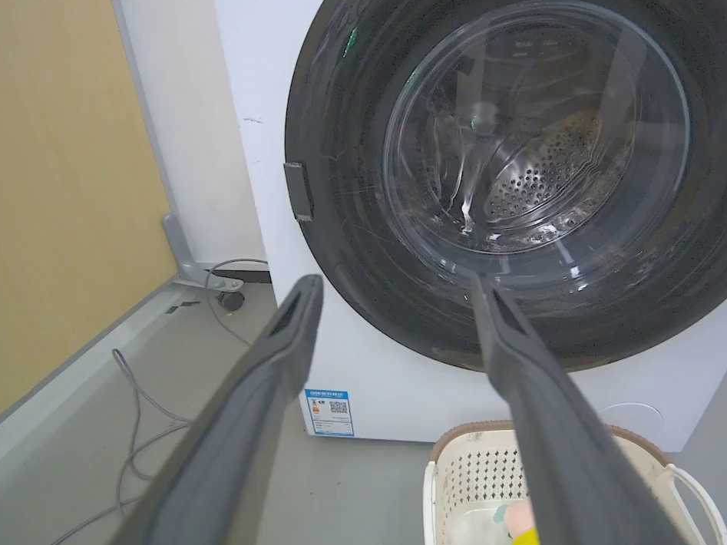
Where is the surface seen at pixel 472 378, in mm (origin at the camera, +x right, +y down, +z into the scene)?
(154, 151, 527)

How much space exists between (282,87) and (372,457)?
0.573 m

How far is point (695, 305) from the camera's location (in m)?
0.360

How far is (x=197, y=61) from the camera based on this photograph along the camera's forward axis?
911 mm

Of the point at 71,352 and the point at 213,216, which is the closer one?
the point at 71,352

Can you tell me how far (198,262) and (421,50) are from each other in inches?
40.41

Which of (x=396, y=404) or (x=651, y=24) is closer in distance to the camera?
(x=651, y=24)

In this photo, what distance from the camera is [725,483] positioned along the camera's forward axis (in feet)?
1.681

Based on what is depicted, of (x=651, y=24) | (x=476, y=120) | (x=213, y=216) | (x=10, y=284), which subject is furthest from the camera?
(x=213, y=216)

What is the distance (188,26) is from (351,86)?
0.762 meters

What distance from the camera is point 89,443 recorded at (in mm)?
748

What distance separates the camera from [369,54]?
0.335 metres

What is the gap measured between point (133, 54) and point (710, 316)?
1250 millimetres

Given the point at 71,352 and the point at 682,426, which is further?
the point at 71,352

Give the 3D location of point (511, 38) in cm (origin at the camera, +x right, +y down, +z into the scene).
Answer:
(14.1, -22.5, 33.9)

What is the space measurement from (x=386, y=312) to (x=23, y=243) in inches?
28.61

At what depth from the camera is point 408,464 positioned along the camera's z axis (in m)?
0.624

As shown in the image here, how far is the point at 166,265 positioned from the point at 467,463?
36.90 inches

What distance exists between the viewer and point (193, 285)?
1205 mm

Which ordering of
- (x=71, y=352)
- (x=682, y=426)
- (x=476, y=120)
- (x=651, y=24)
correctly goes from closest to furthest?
(x=651, y=24), (x=476, y=120), (x=682, y=426), (x=71, y=352)

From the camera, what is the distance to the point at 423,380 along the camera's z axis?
21.61 inches

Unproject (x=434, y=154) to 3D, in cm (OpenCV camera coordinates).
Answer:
(8.2, -13.7, 42.8)

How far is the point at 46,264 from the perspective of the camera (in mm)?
789
